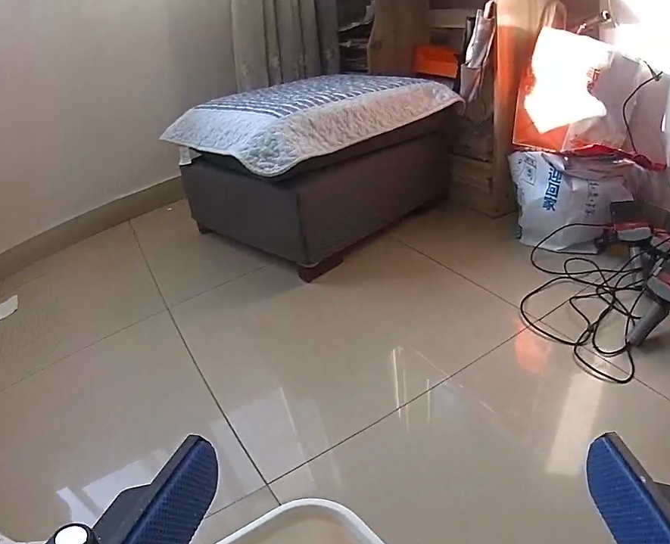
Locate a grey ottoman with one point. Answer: <322, 197>
